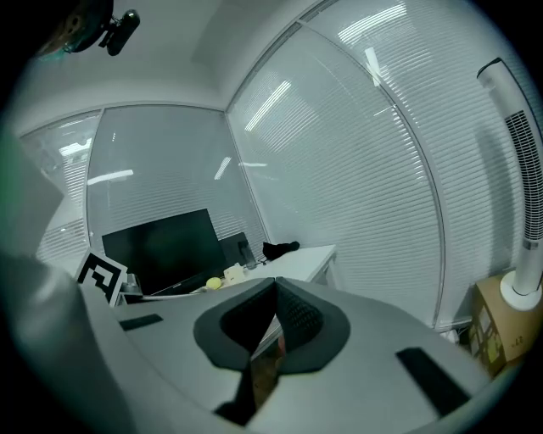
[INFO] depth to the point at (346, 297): 6 centimetres
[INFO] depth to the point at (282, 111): 75 centimetres
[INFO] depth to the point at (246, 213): 109 centimetres
